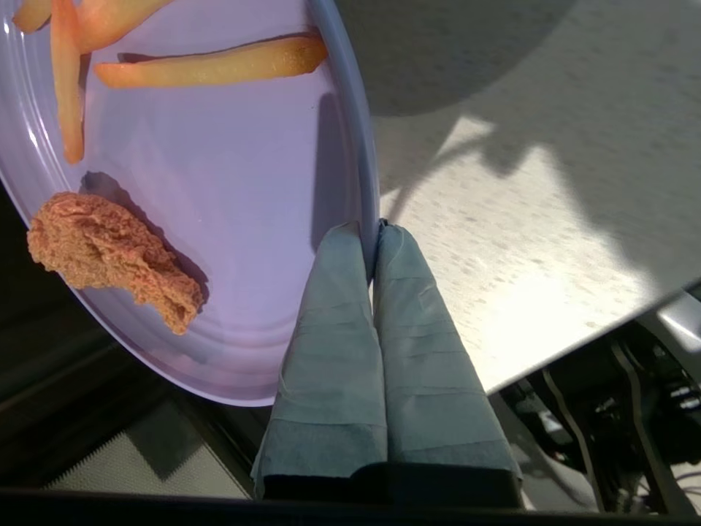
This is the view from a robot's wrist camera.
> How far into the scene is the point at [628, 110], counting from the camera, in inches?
roughly 8 inches
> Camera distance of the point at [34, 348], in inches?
roughly 12 inches
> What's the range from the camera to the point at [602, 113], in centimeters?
roughly 22 centimeters
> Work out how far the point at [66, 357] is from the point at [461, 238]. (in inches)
roughly 11 inches
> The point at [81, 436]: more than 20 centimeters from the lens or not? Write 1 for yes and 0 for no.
1
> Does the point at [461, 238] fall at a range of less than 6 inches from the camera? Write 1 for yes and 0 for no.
0
